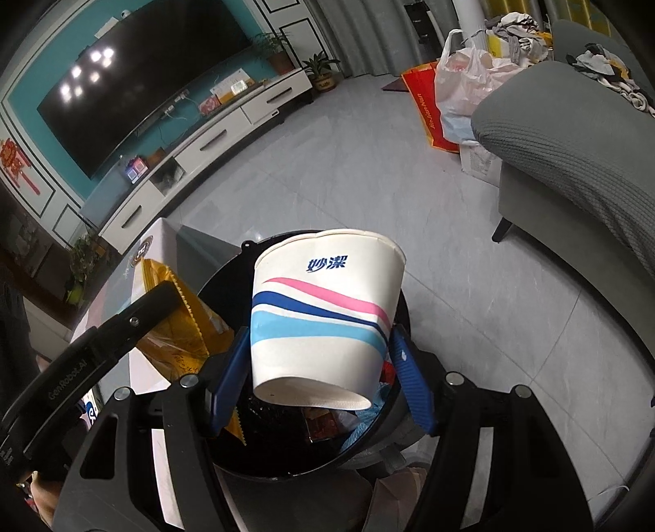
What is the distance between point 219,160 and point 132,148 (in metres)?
0.774

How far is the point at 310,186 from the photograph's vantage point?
105.8 centimetres

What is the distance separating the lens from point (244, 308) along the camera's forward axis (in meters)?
0.285

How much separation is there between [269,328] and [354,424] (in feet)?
0.648

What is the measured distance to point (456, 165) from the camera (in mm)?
792

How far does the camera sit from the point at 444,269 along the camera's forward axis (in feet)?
1.991

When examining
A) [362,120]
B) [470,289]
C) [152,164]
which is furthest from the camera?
[152,164]

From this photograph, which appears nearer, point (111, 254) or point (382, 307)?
point (382, 307)

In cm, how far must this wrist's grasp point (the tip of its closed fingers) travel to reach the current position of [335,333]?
3.7

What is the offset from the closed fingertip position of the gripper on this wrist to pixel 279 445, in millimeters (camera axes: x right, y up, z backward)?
(-46, -142, -73)

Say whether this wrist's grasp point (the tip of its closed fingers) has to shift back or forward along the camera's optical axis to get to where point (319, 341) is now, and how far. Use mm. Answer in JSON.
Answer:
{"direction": "back", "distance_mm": 37}

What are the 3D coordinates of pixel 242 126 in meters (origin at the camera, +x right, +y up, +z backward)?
(-0.603, 1.036, -1.596)

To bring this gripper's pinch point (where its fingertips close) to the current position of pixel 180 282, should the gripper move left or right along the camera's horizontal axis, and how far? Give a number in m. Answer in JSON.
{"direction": "left", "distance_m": 0.089}

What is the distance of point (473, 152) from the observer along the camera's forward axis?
2.095 ft

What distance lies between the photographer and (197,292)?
0.400m

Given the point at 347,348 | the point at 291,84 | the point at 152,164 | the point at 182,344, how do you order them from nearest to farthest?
the point at 347,348, the point at 182,344, the point at 152,164, the point at 291,84

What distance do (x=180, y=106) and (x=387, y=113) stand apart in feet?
5.069

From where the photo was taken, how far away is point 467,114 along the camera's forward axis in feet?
1.766

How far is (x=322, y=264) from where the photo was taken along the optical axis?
0.398 ft

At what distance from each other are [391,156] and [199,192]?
1.358m

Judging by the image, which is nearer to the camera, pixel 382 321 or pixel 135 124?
pixel 382 321

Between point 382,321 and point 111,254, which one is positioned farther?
point 111,254

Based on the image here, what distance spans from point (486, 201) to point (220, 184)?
1527mm

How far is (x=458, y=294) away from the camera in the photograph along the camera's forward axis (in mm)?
556

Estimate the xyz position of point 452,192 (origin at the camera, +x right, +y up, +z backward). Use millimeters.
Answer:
(420, 242, -731)

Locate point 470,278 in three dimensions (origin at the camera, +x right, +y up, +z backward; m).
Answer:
(0.368, -0.032, -0.562)

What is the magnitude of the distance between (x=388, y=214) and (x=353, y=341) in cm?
75.3
